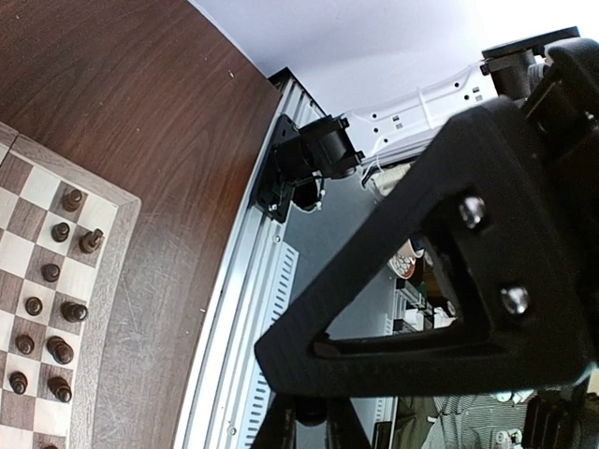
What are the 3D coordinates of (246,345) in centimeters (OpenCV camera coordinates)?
(-7.8, 14.3, 38.0)

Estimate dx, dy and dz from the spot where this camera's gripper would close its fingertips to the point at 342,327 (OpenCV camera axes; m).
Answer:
(0.061, 0.119, 0.463)

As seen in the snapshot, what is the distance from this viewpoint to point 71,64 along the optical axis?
0.247 m

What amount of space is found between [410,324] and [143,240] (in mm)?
710

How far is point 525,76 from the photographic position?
0.864 feet

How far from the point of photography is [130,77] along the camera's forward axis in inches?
12.22

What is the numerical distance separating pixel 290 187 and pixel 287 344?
1.434 ft

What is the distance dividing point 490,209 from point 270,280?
1.335 ft

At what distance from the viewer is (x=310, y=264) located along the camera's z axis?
518 millimetres

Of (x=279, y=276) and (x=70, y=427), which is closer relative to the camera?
(x=70, y=427)

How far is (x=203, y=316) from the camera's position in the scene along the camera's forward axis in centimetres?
34.4

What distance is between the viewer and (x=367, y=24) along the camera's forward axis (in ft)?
1.526

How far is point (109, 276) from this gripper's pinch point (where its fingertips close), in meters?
0.235

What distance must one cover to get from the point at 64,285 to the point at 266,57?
0.536 m

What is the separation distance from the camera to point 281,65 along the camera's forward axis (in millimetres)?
572

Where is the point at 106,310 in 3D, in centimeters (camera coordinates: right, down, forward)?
(-17.9, 6.8, 23.5)

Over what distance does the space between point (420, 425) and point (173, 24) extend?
1151 millimetres

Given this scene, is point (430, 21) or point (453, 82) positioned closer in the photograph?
point (453, 82)

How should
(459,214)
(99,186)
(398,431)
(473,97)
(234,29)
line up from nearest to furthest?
(459,214), (99,186), (473,97), (234,29), (398,431)

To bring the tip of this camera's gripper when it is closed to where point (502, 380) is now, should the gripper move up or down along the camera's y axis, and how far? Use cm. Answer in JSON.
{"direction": "up", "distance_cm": 2.6}

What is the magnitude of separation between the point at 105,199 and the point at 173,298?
0.423ft

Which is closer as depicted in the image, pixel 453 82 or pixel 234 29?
pixel 453 82

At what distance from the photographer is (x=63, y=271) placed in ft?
0.686

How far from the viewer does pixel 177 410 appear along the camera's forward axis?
285mm

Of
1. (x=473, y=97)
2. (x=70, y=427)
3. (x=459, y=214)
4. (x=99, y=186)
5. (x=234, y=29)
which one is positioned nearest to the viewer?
(x=459, y=214)

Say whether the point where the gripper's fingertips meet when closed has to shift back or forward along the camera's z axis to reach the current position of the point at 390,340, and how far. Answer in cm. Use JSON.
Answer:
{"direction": "back", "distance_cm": 2.2}

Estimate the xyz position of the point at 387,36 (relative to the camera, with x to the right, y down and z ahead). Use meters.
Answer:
(0.142, -0.355, 0.480)
